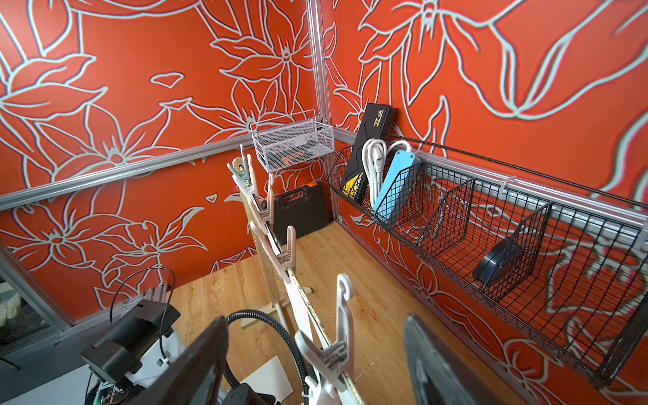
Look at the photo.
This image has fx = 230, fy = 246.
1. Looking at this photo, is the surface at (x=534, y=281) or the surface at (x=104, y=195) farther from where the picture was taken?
The surface at (x=104, y=195).
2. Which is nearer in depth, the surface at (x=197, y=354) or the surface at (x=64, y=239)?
The surface at (x=197, y=354).
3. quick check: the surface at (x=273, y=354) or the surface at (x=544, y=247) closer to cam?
The surface at (x=544, y=247).
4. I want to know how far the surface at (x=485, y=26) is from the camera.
Roughly 0.354 m.
